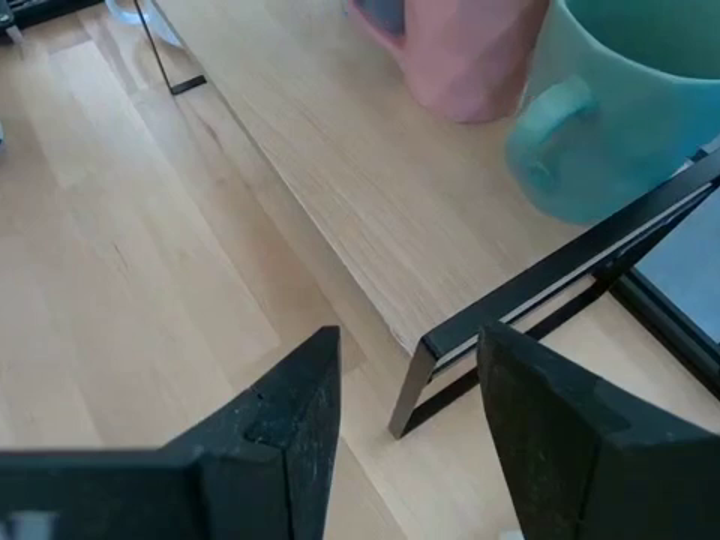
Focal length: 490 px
[request] Horizontal and vertical move so the jaws point at the green mug located at (638,96), in centimetres? Count left and down as positive.
[reply] (-9.0, -5.3)
[request] Along the tool's pointing axis, how far past the tip is the green mug located at (638,96), in centimetres?
[reply] 9.0
